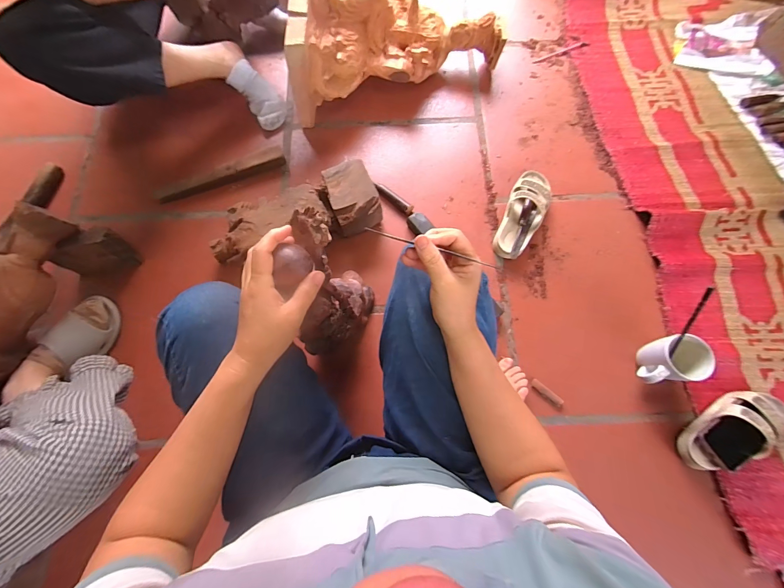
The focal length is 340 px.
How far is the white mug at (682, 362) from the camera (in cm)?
66.7
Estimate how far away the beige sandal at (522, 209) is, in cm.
80.2
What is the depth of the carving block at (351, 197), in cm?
77.9
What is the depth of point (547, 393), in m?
0.700
